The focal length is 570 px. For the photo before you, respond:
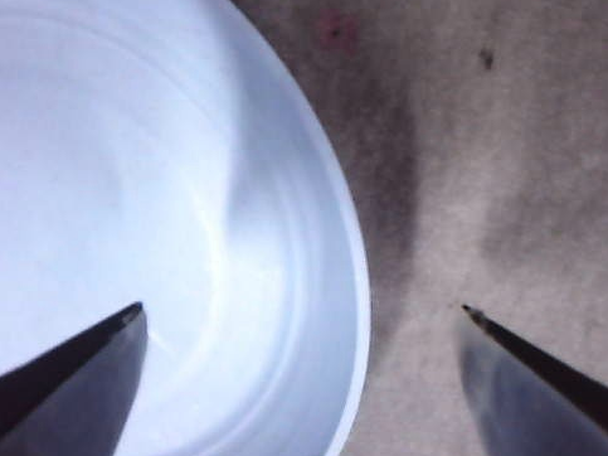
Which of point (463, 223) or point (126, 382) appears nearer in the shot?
point (126, 382)

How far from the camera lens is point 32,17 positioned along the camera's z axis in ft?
0.509

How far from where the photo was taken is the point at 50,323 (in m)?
0.188

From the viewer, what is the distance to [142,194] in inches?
6.59

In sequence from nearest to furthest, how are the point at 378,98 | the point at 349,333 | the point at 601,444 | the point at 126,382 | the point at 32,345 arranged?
the point at 601,444
the point at 126,382
the point at 378,98
the point at 349,333
the point at 32,345

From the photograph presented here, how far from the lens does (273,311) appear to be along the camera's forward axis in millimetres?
173

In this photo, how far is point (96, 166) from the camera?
0.547 ft

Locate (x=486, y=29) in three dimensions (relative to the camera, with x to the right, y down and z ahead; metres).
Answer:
(0.045, -0.049, 0.138)

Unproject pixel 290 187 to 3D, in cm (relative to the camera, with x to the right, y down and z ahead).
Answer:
(-0.4, -1.2, 15.9)

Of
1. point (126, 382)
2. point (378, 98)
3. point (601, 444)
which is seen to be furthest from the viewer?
point (378, 98)

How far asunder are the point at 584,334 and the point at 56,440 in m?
0.136

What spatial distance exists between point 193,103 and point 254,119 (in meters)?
0.018

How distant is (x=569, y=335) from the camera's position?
6.32 inches

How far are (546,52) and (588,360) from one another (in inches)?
3.42

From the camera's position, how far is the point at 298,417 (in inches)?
7.16

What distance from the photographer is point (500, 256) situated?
0.513 feet

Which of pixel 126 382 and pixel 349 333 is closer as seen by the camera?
pixel 126 382

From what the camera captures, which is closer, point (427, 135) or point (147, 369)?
point (427, 135)

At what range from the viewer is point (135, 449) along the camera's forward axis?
0.199m

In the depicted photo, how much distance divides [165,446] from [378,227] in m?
0.107

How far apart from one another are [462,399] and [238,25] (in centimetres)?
12.6

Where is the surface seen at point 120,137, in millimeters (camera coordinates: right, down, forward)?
(-53, -26, 163)
